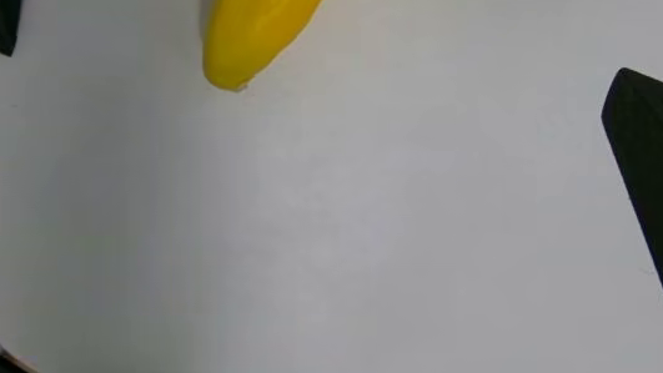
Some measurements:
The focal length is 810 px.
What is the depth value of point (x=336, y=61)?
about 293 mm
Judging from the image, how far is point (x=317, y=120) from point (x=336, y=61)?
about 23 mm
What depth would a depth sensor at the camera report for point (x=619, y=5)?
about 297 mm
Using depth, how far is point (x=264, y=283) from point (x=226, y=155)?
about 56 mm
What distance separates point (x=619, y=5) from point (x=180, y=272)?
about 189 mm
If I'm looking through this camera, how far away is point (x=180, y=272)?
about 317 mm
